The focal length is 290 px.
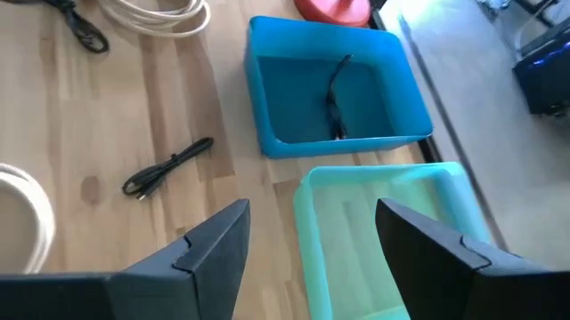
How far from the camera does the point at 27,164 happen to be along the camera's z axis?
29.1 cm

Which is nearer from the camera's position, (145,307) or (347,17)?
(145,307)

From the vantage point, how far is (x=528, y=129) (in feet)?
7.176

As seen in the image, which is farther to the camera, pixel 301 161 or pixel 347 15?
pixel 347 15

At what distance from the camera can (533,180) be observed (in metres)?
1.974

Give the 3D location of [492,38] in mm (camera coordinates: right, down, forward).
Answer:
(1765, -1071, 2510)

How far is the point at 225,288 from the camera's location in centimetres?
7.7

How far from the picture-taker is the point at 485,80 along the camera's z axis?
88.23 inches

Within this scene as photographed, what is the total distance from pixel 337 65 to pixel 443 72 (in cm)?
195.2

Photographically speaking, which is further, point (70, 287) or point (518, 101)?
point (518, 101)

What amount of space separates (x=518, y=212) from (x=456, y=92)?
89.4 centimetres

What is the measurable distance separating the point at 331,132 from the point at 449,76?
6.760ft

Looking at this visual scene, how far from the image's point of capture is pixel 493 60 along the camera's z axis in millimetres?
2387

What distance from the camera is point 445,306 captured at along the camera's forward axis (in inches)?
2.67

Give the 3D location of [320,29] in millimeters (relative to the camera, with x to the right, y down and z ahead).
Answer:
(43, -193, 425)

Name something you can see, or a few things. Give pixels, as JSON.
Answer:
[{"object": "cable", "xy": [333, 112]}]

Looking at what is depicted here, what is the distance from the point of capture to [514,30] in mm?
2702

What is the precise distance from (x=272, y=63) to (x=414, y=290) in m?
0.416
